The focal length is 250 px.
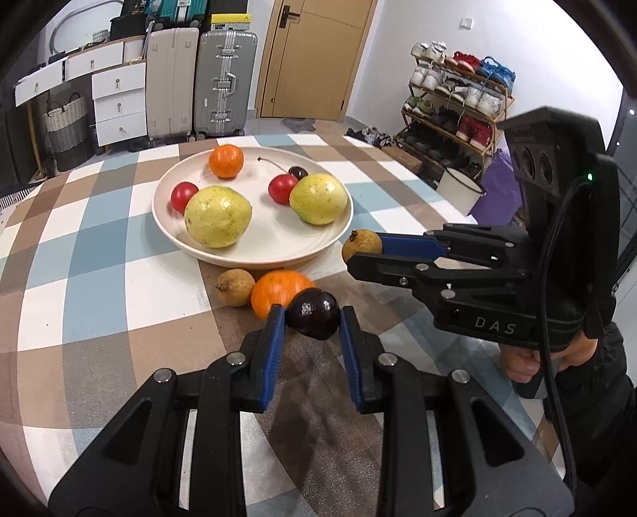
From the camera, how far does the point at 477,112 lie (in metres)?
0.953

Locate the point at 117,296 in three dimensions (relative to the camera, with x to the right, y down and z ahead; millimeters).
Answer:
(-147, 36, 140)

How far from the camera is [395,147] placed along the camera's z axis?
144.6cm

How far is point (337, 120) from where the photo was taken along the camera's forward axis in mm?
2251

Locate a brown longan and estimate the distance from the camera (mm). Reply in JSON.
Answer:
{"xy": [235, 287], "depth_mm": 150}

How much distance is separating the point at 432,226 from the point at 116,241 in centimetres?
36.5

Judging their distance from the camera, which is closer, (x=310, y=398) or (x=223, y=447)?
(x=223, y=447)

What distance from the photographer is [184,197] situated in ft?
0.647

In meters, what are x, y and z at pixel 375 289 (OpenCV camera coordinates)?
(0.055, 0.034, 0.203)

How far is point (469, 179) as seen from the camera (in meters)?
1.097

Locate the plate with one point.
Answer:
[255,259]

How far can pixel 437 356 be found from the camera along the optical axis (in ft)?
0.538

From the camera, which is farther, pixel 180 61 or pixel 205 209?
pixel 180 61

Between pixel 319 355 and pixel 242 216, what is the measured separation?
0.112 metres

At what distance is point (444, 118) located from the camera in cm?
120.9

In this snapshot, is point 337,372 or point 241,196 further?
point 241,196

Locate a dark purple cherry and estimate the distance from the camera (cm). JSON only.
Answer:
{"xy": [315, 323], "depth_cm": 11.4}

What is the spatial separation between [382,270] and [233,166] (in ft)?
0.658

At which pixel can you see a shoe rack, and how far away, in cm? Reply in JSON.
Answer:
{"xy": [458, 115], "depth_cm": 115.5}

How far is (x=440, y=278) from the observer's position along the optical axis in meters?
0.113

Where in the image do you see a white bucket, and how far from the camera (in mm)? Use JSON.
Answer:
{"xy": [460, 189], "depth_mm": 1012}

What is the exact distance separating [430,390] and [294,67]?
223.7 centimetres
